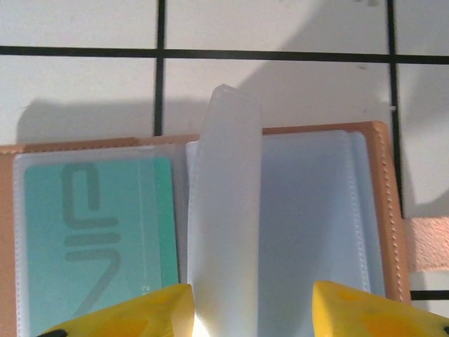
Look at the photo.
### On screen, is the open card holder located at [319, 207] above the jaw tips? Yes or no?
Yes

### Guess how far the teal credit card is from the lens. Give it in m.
About 0.112 m

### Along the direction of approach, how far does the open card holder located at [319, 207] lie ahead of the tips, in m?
About 0.033 m

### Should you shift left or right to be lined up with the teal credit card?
Left

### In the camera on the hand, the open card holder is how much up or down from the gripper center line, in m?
0.014 m up

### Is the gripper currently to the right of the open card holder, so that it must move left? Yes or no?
No

